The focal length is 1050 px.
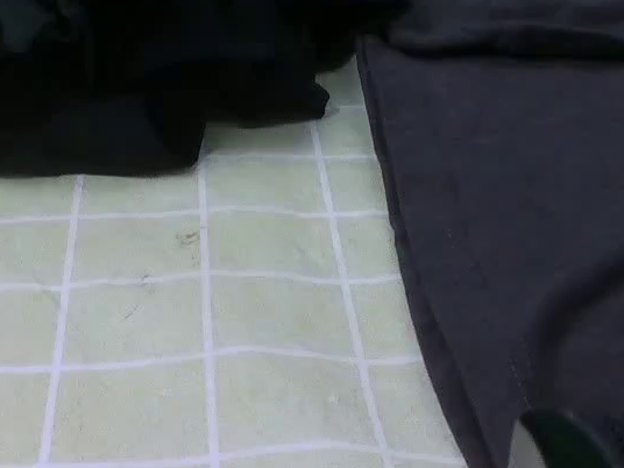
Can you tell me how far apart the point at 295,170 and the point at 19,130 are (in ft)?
0.353

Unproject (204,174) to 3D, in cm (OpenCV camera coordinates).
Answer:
(-4.2, -2.3, 40.8)

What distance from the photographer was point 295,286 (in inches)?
13.95

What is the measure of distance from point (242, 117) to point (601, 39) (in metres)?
0.165

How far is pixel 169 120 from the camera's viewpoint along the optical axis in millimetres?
397

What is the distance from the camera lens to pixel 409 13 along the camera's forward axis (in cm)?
49.5

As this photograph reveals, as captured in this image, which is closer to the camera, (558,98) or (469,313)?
(469,313)

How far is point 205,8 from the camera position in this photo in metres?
0.378

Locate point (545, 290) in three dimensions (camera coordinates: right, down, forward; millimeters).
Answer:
(76, 18, 356)

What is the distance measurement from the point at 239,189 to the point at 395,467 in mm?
143

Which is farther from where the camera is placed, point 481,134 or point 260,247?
point 481,134

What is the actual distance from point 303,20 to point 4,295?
18.9 cm

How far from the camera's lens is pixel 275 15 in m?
0.421

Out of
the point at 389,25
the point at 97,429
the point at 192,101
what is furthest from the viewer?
the point at 389,25

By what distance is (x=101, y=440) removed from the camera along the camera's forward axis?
296 millimetres

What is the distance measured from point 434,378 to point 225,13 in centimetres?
15.9

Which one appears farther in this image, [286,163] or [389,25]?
[389,25]

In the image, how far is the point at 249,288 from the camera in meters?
0.353

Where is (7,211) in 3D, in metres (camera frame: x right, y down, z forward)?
(-0.113, -0.008, 0.383)

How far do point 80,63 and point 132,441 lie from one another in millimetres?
150

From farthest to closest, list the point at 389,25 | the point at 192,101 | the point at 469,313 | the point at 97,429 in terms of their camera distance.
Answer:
the point at 389,25, the point at 192,101, the point at 469,313, the point at 97,429

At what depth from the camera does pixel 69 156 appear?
0.398 metres

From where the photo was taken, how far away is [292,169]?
0.413 meters
